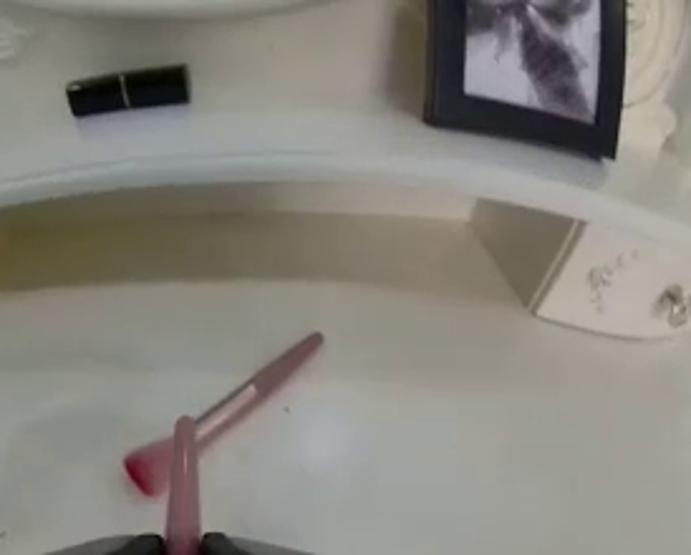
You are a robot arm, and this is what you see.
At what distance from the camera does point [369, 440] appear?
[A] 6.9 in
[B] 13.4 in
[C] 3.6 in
[A] 6.9 in

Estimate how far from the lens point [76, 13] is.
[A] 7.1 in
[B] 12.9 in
[A] 7.1 in

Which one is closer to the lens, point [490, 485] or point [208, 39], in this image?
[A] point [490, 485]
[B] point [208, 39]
[A] point [490, 485]

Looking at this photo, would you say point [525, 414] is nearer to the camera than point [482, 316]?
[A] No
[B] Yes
[B] Yes

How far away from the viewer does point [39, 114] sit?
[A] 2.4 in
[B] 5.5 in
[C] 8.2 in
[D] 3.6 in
[C] 8.2 in

